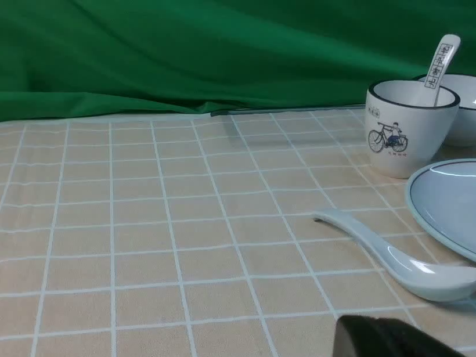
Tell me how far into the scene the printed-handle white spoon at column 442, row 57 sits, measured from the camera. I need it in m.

I'd estimate 0.477 m.

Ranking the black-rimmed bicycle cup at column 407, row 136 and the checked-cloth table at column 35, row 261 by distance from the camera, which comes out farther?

The black-rimmed bicycle cup is the more distant one.

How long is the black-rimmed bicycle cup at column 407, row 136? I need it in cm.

Around 9.4 cm, longest side.

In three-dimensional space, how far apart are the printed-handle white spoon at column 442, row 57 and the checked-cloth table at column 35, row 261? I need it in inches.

I'd say 15.6 in.

